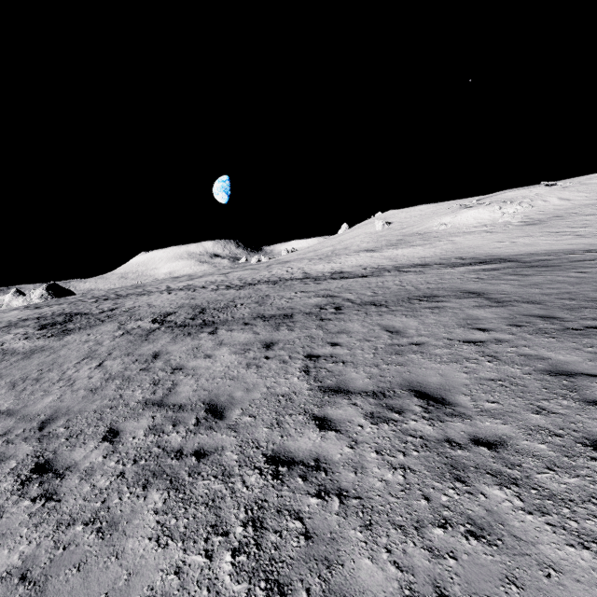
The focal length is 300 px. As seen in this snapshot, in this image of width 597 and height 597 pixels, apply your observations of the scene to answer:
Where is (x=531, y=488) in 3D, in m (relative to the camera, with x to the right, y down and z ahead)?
(2.50, 2.04, 3.21)

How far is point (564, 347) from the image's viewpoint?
642 centimetres

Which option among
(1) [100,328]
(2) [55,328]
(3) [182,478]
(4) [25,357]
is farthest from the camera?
(2) [55,328]

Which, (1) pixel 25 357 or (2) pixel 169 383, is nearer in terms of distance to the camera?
(2) pixel 169 383

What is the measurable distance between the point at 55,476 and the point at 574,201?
5574 cm

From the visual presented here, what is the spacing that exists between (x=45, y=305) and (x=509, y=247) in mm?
76762

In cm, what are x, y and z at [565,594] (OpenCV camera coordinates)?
(203, 225, 227)

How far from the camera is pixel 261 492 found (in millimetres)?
3721

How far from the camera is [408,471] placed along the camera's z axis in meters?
3.70

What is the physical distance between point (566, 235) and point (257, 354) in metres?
32.8

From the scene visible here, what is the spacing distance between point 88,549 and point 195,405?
3125 mm

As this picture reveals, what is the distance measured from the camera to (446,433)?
4.29 metres

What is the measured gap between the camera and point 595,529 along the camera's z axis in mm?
2695

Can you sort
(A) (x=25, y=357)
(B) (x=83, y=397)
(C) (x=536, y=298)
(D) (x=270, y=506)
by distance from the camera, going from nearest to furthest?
(D) (x=270, y=506), (B) (x=83, y=397), (C) (x=536, y=298), (A) (x=25, y=357)

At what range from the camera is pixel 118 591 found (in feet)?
9.23

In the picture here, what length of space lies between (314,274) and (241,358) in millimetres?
24942

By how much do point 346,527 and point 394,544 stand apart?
48 cm

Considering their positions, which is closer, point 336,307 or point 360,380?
point 360,380

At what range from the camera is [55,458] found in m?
5.22

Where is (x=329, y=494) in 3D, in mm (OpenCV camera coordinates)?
(370, 2323, 3531)

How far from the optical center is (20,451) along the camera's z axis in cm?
562

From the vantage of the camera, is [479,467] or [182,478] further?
[182,478]

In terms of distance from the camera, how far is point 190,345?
450 inches
